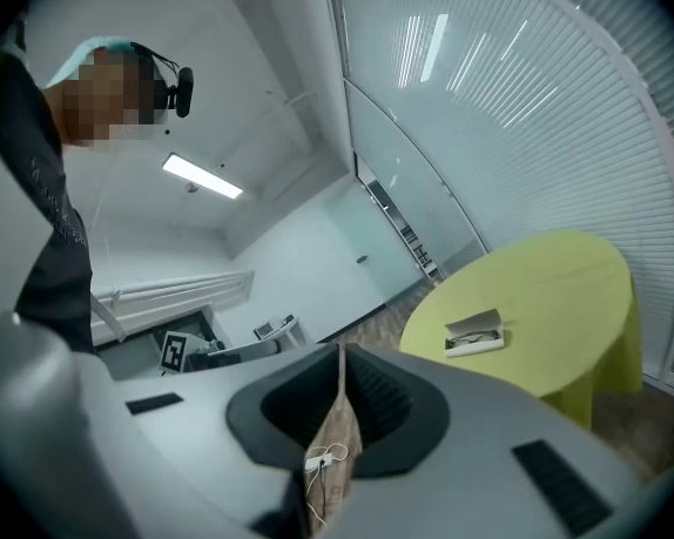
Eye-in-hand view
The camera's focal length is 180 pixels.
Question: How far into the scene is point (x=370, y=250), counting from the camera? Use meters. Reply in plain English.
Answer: I'd say 3.03 m.

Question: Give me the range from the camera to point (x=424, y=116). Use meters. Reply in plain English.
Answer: 0.71 m.

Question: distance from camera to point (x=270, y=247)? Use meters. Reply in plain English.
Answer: Estimated at 3.33 m.

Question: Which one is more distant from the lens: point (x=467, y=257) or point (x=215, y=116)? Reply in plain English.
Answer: Point (x=215, y=116) is further away.

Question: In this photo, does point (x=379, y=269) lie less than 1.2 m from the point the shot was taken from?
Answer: No.

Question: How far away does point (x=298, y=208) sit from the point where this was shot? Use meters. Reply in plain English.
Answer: It's about 3.20 m away.

